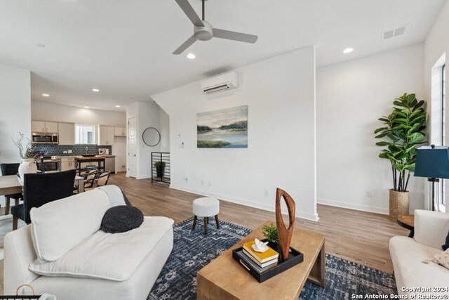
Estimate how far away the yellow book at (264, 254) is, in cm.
127.2
